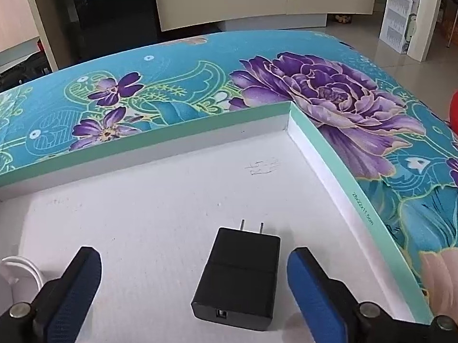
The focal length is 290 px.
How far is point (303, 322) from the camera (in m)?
0.151
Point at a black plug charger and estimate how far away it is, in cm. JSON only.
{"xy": [237, 284], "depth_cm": 14.6}
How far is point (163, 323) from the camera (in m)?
0.161
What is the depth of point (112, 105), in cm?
31.6
